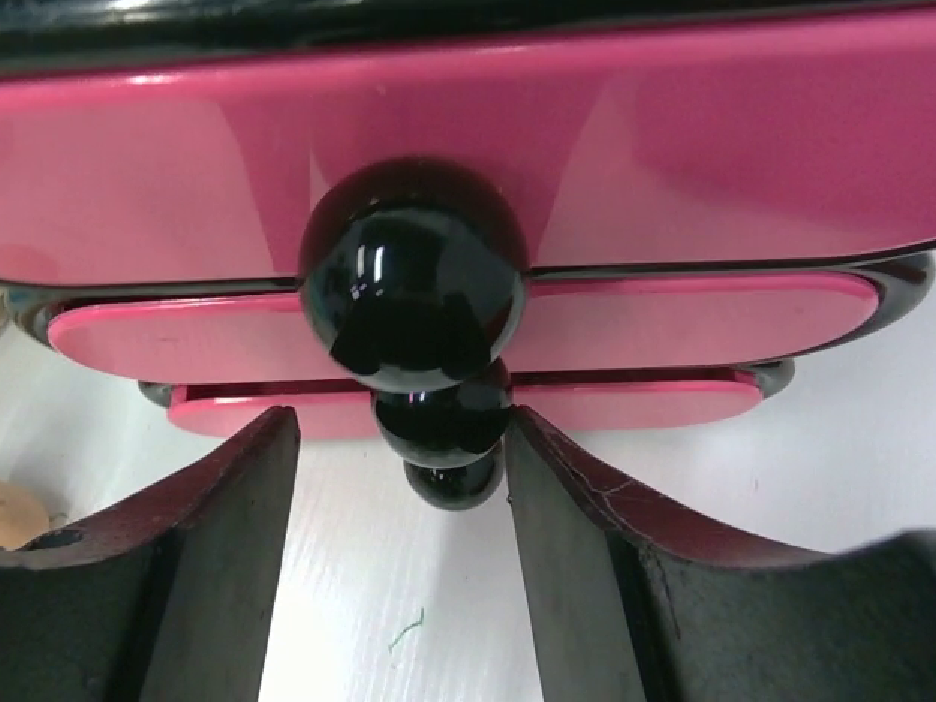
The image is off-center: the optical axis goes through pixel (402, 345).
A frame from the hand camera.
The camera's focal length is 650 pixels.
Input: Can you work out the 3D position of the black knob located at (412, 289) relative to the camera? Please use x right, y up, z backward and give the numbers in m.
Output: [0.001, 0.007, -0.086]
